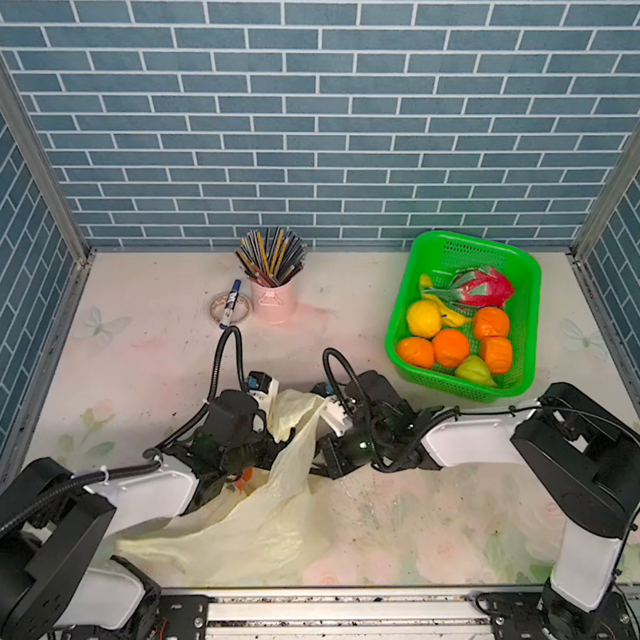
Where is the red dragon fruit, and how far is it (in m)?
(477, 287), 1.065 m
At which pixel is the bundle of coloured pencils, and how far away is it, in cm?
(272, 257), 105.6 cm
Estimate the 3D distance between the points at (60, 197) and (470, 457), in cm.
97.4
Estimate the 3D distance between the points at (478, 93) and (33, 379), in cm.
103.4
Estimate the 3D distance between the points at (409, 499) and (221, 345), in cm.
41.9
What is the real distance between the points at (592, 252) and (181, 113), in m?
0.977
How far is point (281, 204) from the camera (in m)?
1.171
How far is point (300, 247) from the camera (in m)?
1.006
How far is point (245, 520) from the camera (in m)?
0.688
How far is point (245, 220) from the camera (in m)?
1.213
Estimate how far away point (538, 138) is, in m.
1.048
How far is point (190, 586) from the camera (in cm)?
78.2
